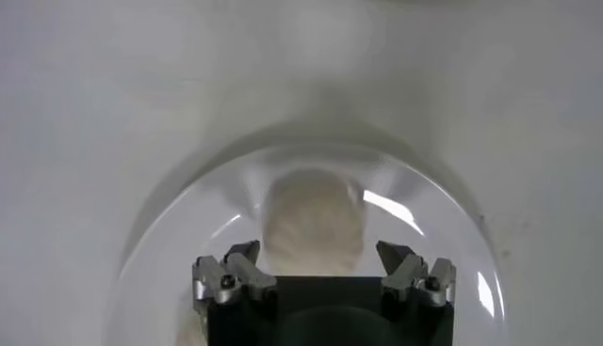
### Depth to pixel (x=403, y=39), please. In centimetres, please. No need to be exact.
26cm

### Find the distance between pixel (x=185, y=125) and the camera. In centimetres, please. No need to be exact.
25cm

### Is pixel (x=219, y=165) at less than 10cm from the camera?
No

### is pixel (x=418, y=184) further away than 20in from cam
No

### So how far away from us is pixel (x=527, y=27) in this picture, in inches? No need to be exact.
11in

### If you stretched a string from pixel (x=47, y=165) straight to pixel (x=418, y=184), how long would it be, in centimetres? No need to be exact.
29cm

